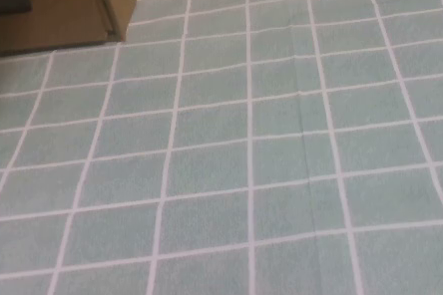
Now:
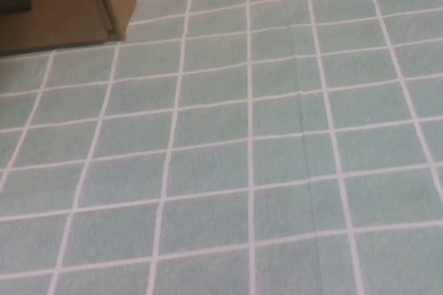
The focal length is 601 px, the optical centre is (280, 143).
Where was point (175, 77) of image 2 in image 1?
[174, 77]
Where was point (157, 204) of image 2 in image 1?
[156, 204]
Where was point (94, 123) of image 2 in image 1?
[94, 123]
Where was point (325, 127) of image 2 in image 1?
[325, 127]
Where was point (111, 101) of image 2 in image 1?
[111, 101]
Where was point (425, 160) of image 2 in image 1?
[424, 160]
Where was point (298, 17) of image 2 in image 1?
[298, 18]
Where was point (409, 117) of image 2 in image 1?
[408, 117]
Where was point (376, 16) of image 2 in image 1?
[375, 17]
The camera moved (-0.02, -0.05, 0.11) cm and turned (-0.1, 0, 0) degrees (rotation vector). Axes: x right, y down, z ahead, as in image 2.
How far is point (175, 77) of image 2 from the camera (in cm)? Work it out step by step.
Match in image 1: (174, 77)
Lens distortion: small
With the camera's turn undone = (174, 77) rotated by (0.1, 0, 0) degrees = (174, 76)
Disparity in x = 174 − 175 = -1 px, too small to triangulate
Estimated depth ≈ 38.8 cm
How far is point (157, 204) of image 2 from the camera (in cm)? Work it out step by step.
Match in image 1: (156, 204)
Lens distortion: small
With the camera's turn undone = (156, 204) rotated by (0.1, 0, 0) degrees = (156, 203)
Disparity in x = 156 − 157 = -1 px, too small to triangulate
Estimated depth ≈ 30.4 cm
